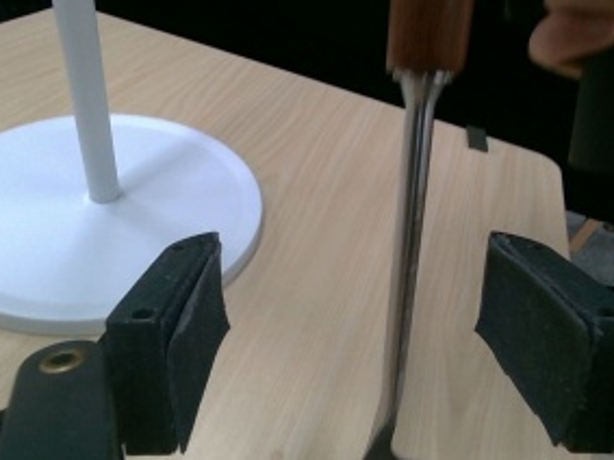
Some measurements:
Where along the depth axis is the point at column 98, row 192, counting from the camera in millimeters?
300 mm
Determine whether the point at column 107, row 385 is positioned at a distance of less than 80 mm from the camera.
yes
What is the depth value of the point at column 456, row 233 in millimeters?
364 mm
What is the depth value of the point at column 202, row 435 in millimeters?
218 mm
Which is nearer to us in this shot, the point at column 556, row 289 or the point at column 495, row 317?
the point at column 556, row 289
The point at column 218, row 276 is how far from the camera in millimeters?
98 mm
